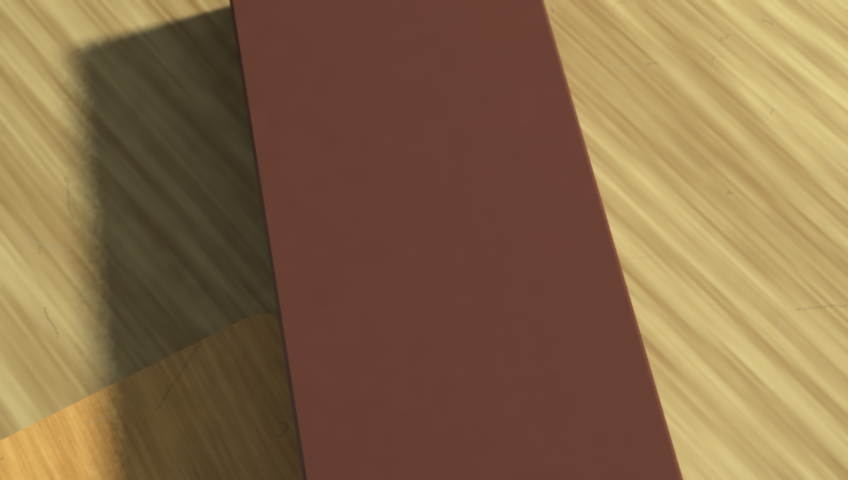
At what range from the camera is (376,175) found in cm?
31.7

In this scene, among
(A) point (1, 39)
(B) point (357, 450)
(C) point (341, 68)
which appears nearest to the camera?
(B) point (357, 450)

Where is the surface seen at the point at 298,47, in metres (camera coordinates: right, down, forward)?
(-0.028, -0.043, 0.334)

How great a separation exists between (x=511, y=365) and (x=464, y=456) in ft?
0.070

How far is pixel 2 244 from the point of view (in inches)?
13.59

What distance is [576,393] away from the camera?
11.44 inches

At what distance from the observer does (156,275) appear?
34.1 centimetres

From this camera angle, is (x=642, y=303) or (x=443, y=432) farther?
(x=642, y=303)

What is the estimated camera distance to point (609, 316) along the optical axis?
29.9cm

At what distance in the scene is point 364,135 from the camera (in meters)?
0.322

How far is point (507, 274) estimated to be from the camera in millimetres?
304

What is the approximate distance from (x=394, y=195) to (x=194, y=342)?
2.30 inches

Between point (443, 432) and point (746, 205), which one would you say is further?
point (746, 205)

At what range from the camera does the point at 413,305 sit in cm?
30.1

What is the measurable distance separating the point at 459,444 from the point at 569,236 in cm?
5.2

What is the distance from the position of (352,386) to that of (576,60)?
0.120 m

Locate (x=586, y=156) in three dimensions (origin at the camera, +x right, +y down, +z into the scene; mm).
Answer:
(35, -18, 319)

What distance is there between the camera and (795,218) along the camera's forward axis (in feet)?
1.139

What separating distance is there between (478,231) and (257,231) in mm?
62

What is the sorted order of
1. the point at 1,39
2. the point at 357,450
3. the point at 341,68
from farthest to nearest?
the point at 1,39 → the point at 341,68 → the point at 357,450

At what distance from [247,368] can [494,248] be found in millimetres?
64

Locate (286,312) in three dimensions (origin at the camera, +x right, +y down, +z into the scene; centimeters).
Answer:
(-2.8, 1.5, 30.0)
